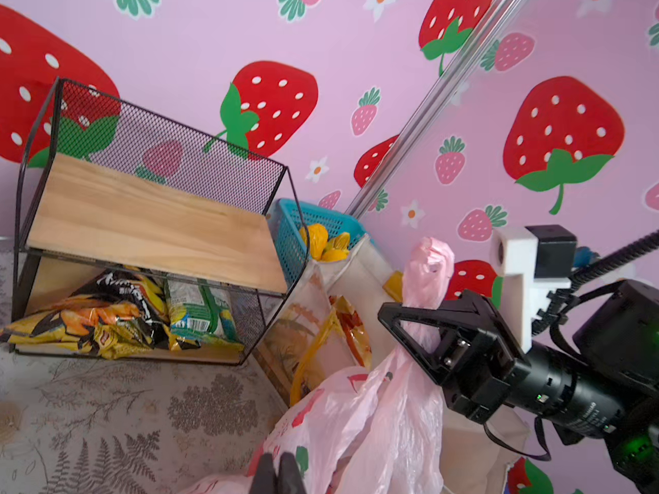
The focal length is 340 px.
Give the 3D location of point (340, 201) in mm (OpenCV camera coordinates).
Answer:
(20, -108, 927)

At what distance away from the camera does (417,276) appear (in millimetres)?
279

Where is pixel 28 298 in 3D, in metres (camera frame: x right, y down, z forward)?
(-0.380, 0.059, 0.378)

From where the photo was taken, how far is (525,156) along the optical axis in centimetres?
73.7

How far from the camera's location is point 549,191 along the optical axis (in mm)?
712

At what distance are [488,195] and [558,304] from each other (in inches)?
20.55

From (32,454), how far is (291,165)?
1.971 feet

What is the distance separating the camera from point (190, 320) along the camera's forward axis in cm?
43.6

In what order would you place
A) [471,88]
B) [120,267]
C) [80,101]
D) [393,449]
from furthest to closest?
[471,88] → [80,101] → [120,267] → [393,449]

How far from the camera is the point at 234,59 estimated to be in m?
0.51

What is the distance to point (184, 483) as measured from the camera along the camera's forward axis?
361mm

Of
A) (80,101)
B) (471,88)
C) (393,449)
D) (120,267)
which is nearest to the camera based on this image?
(393,449)

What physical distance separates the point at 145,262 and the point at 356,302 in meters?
0.31

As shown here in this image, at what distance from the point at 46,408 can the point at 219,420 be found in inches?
8.02

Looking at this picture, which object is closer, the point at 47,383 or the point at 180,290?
the point at 47,383

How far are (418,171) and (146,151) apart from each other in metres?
0.61

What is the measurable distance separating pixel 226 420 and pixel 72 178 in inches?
13.66

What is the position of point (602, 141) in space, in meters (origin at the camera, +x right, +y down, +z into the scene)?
(0.449, -0.161, 0.668)

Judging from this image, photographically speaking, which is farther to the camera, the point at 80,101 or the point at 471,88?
the point at 471,88

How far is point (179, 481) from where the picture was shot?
0.36 meters

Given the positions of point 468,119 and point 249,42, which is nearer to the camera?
point 249,42

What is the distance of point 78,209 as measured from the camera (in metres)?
0.34

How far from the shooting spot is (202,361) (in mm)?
479
